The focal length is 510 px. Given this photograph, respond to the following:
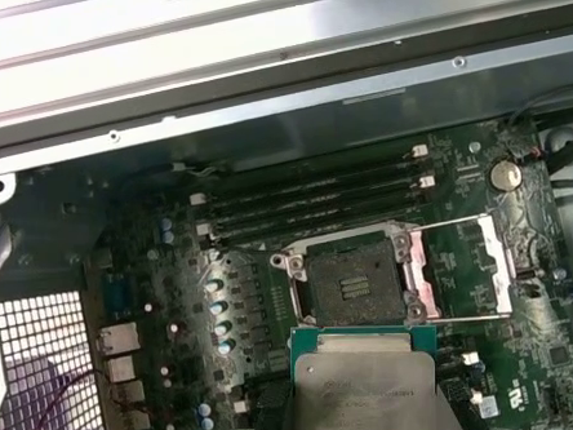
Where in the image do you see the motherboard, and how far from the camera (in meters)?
(170,280), 0.352 meters

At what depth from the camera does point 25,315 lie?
26.7 centimetres

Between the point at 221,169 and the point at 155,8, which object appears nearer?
the point at 221,169

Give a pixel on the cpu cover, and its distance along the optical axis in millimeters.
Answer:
(466, 269), 331 millimeters

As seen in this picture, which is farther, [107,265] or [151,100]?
[107,265]

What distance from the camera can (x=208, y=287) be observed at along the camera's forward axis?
34.2 cm

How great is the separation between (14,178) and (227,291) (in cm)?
16.4

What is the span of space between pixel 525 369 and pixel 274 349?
0.544ft

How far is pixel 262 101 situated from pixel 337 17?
0.674 ft

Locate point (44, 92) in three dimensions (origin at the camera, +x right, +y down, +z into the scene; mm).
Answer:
(-177, -91, 391)

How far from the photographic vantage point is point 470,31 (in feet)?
0.634

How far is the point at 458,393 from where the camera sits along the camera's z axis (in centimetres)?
14.4

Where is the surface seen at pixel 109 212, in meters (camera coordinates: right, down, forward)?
(-0.120, -0.002, 0.360)

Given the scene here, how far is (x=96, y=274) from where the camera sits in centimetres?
33.9

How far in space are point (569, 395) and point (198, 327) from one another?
9.78 inches

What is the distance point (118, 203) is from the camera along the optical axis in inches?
14.08

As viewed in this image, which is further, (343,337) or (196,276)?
(196,276)

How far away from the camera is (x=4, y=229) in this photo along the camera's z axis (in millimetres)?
227

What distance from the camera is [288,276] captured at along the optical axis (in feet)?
1.120
